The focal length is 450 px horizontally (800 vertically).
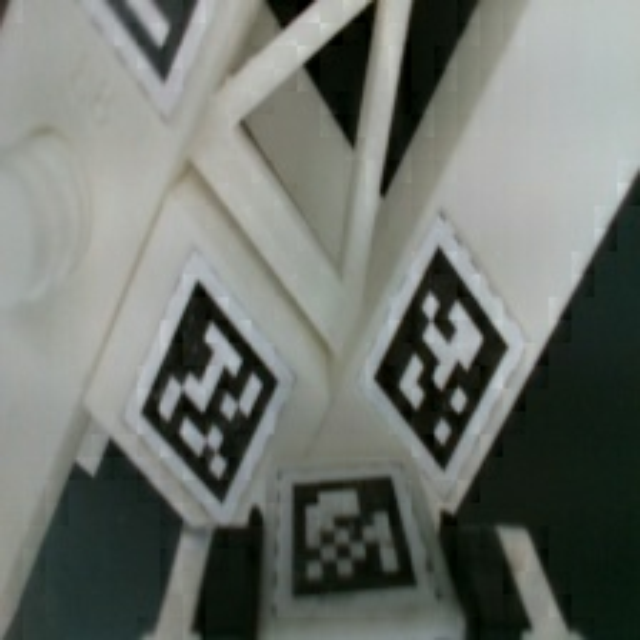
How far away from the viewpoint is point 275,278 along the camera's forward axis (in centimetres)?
10.2

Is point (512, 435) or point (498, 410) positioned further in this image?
point (512, 435)

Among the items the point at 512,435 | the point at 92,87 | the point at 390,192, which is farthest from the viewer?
the point at 512,435

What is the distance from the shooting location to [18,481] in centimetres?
9.4

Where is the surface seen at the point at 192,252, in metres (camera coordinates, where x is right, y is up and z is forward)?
(-0.027, 0.007, 0.091)

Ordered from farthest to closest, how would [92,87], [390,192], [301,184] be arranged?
1. [301,184]
2. [390,192]
3. [92,87]

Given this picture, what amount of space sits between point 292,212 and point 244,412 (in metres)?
0.027

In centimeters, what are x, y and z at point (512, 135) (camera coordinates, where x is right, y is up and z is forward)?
(3.8, 2.0, 9.1)

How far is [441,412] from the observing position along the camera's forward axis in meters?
0.100

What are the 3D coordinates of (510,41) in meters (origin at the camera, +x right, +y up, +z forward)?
(0.036, 0.030, 0.089)

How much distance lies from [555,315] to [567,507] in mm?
129

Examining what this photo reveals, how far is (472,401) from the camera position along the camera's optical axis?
0.100 meters

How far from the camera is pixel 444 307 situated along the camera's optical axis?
9.6 centimetres

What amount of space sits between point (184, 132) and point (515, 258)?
0.069 meters

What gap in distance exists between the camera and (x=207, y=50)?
0.278 ft

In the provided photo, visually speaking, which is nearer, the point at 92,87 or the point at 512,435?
the point at 92,87

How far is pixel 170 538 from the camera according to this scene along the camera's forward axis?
21.0 centimetres

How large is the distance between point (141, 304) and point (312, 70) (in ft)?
0.308

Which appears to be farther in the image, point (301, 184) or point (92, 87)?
point (301, 184)

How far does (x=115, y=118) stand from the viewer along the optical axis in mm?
85

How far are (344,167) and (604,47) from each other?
3.30 inches

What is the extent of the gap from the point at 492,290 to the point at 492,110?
2.1cm

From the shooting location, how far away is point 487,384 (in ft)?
0.326
